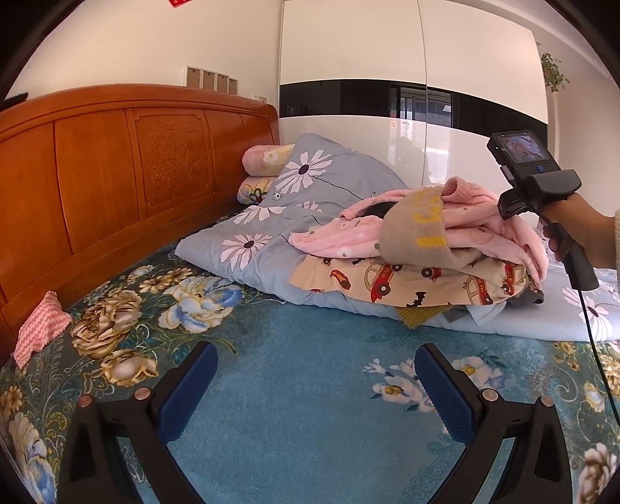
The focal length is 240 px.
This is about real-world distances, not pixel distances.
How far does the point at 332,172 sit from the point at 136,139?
28.16 inches

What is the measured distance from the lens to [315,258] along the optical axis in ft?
1.63

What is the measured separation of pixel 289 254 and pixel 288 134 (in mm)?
1461

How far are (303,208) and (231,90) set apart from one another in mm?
990

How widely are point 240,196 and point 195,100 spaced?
0.52 m

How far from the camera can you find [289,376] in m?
0.31

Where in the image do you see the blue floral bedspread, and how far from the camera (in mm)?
(310, 427), 243 mm

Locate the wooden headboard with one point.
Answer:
(116, 175)

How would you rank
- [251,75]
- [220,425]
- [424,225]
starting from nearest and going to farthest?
1. [220,425]
2. [424,225]
3. [251,75]

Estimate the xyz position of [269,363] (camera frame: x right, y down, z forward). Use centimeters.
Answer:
(-6.7, 13.5, 33.3)

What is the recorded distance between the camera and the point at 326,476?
0.606ft

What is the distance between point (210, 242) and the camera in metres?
0.54

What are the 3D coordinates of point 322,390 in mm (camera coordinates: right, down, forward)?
(11, 159, 293)

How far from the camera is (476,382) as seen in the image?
0.27 meters

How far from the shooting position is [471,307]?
0.33m

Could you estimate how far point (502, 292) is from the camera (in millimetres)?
319

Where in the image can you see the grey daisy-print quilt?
(271, 202)

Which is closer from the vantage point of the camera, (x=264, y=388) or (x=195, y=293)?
(x=264, y=388)

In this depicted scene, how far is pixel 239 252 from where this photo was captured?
0.51 metres

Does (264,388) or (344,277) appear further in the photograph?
(344,277)
